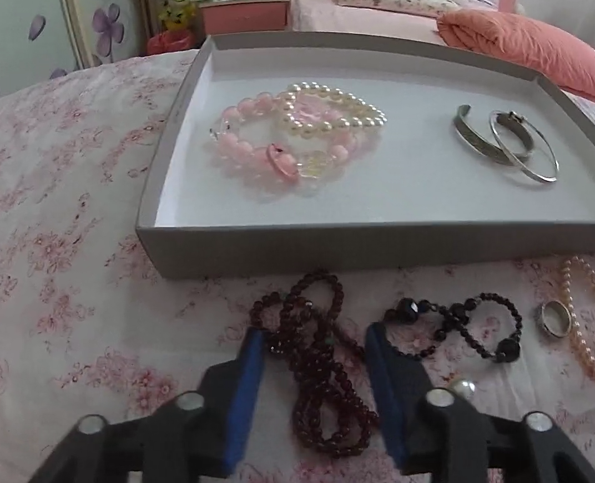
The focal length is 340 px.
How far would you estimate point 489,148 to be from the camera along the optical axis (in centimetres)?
19.7

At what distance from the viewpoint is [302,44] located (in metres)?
0.250

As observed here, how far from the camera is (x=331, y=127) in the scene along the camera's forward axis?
0.182m

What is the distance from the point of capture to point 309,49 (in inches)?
9.96

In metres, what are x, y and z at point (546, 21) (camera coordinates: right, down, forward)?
(1.873, -1.731, 1.675)

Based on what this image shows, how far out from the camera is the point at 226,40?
24.2cm

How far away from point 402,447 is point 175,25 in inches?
83.96

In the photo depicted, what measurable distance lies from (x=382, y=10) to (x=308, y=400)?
175.0 centimetres

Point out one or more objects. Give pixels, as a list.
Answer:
- dark red bead necklace [322, 391]
- silver ring [556, 320]
- white pearl [463, 387]
- peach pearl bracelet [594, 319]
- black bead bracelet [472, 330]

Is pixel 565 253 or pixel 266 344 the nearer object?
pixel 266 344

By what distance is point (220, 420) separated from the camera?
0.072 m

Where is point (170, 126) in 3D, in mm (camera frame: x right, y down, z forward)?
(-67, -61, 164)

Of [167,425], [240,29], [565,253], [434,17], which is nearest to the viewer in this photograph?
[167,425]

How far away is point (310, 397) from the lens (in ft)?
0.374

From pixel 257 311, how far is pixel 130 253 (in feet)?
0.234

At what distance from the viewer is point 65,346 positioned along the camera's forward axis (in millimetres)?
121

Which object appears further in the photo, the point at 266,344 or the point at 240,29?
the point at 240,29

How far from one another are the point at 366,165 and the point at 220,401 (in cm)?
15.2
